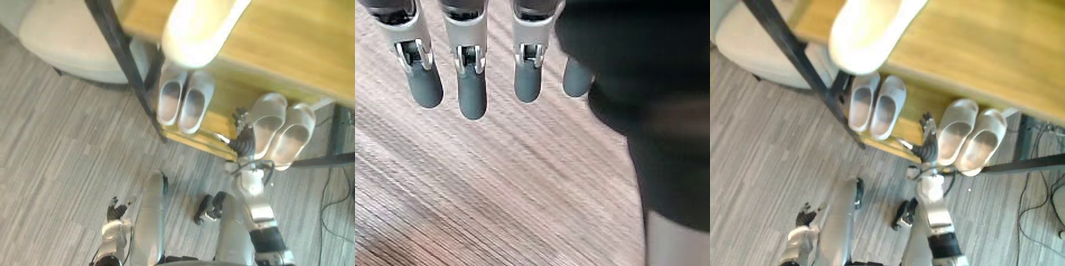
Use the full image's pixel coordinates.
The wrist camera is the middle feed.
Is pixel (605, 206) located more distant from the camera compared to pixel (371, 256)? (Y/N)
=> Y
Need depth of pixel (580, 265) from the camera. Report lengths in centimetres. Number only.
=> 54.1
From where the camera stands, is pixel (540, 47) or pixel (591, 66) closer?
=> pixel (591, 66)
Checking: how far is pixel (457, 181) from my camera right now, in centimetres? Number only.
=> 50.0
